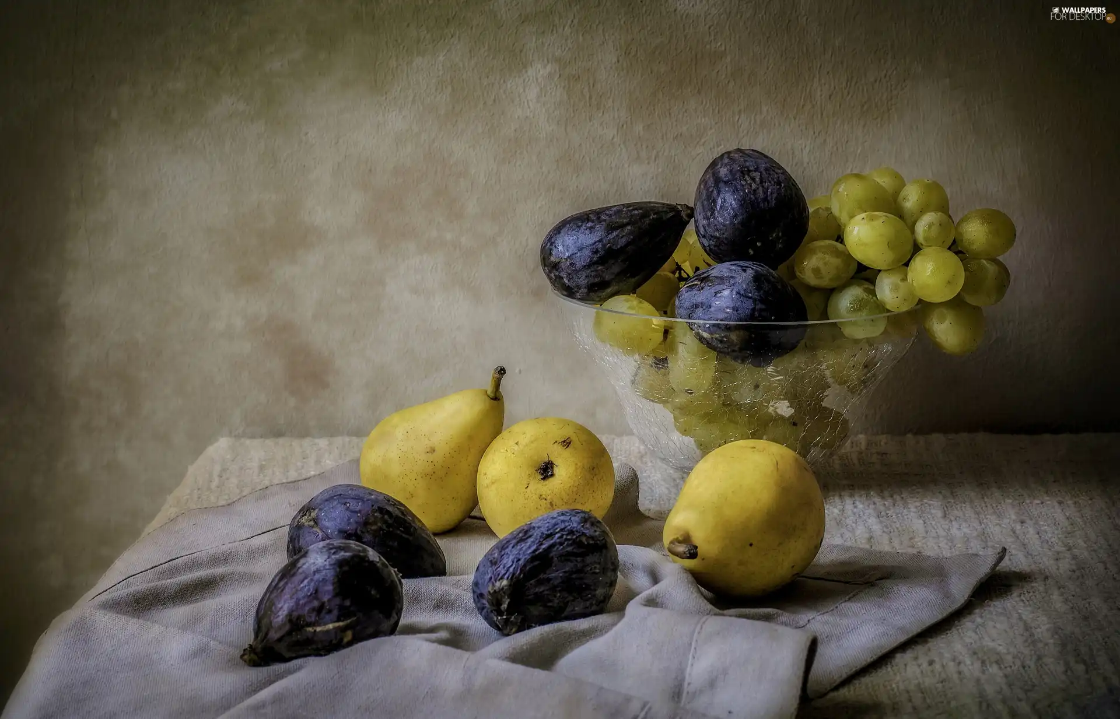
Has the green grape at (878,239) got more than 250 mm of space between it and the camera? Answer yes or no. Yes.
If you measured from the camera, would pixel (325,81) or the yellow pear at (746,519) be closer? The yellow pear at (746,519).
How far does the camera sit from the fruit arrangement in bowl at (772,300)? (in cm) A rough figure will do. Approximately 53 cm.
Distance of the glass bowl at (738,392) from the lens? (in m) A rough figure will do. Approximately 0.56 m.
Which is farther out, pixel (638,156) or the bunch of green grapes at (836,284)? Pixel (638,156).
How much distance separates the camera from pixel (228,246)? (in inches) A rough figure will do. Approximately 27 in.
